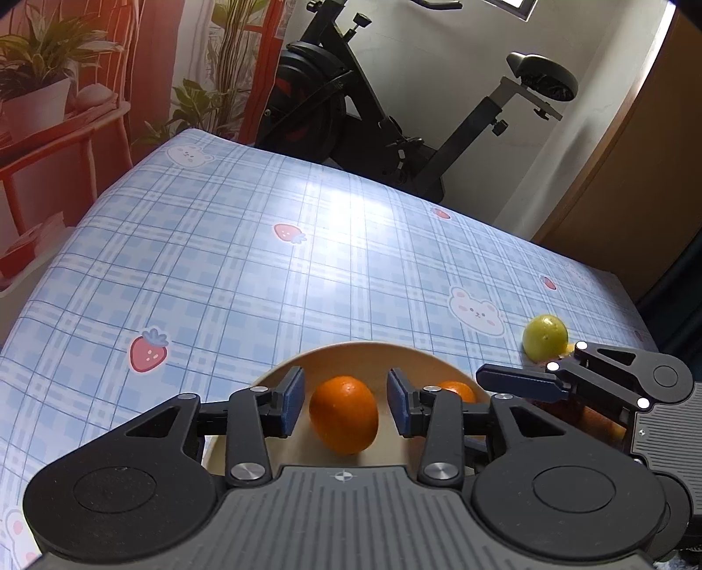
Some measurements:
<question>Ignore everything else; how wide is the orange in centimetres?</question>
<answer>3.2 cm.</answer>
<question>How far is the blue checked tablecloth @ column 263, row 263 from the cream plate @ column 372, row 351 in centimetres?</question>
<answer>11.3 cm.</answer>
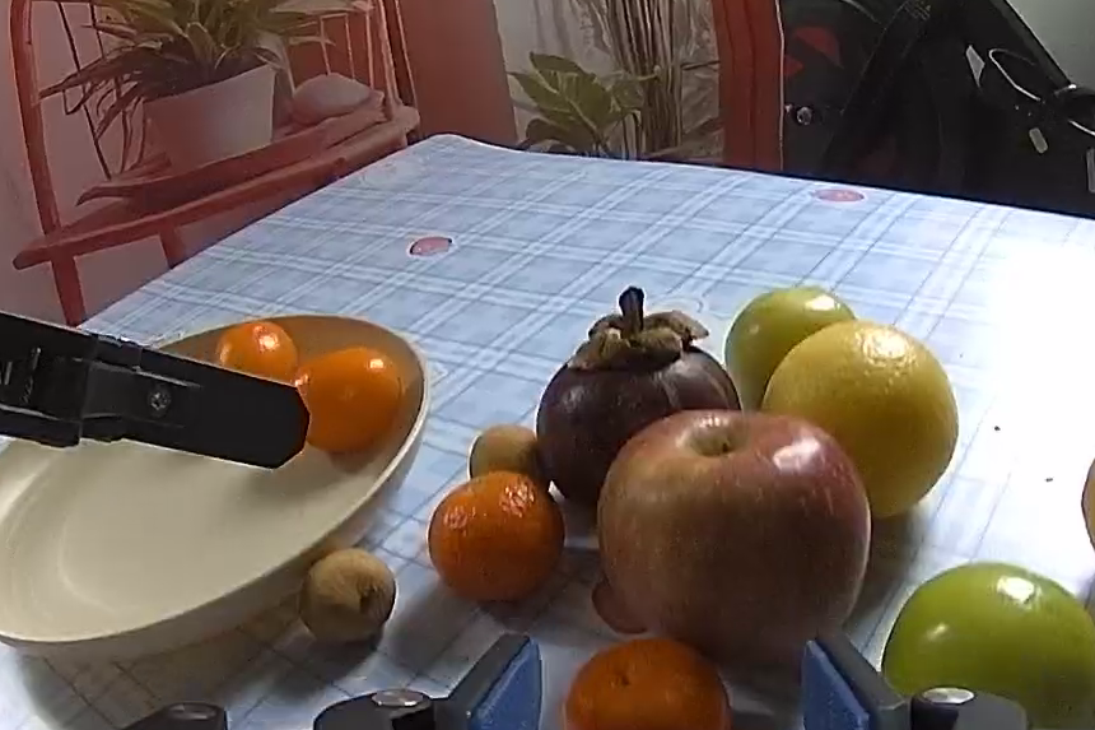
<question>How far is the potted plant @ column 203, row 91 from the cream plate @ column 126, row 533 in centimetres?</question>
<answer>70.5 cm.</answer>
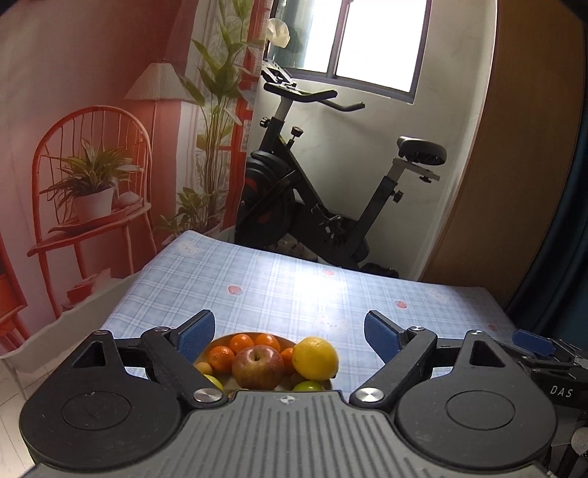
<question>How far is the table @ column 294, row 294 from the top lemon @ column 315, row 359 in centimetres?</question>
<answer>21.8 cm.</answer>
